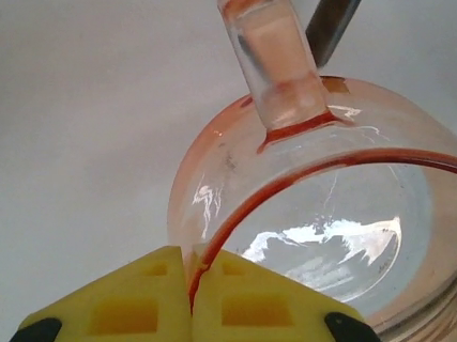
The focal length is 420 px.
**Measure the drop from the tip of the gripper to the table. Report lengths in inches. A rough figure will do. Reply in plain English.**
The tips are 7 in up.

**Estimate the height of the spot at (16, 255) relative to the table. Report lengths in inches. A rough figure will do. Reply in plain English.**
It's 0 in up.

